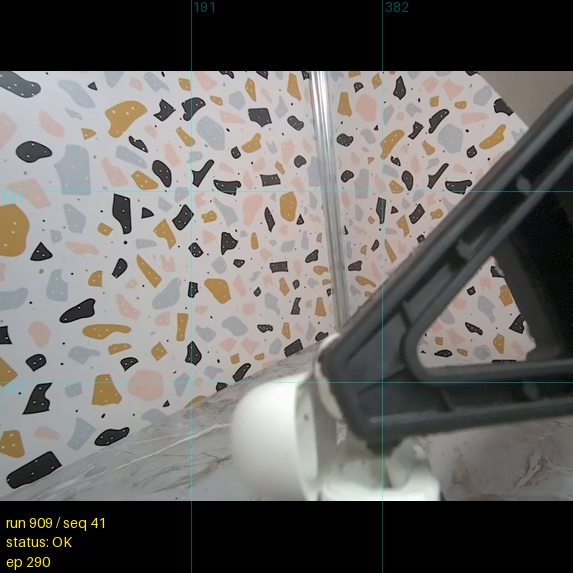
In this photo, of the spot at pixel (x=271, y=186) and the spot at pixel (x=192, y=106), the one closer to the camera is the spot at pixel (x=192, y=106).
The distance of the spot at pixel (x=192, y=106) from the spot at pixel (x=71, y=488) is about 60.4 cm.
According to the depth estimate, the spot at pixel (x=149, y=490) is 54.9 cm from the camera.
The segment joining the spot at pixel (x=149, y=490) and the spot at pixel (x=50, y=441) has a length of 20.8 cm.
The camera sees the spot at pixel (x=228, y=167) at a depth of 82.3 cm.
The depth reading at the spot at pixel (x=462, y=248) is 6.2 cm.
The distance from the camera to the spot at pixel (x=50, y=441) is 66.6 cm.
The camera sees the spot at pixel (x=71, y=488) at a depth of 59.3 cm.
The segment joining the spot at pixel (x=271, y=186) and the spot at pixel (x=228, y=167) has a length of 10.6 cm.
